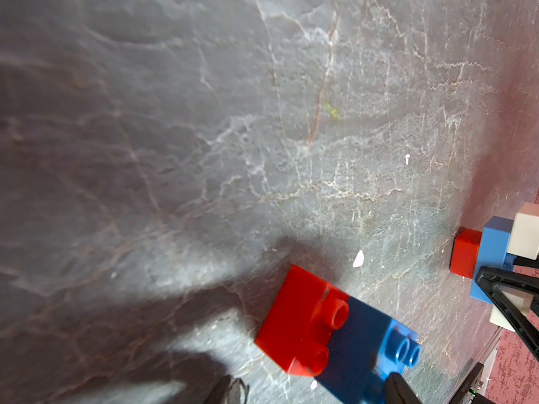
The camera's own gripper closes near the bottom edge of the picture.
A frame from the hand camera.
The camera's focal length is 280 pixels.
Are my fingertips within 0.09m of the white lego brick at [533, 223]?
No.

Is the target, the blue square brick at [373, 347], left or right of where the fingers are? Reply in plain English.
Right, I think.

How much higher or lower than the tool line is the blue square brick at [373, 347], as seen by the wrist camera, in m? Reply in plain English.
Approximately 0.010m up.

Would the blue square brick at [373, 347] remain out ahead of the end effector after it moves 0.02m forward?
No.

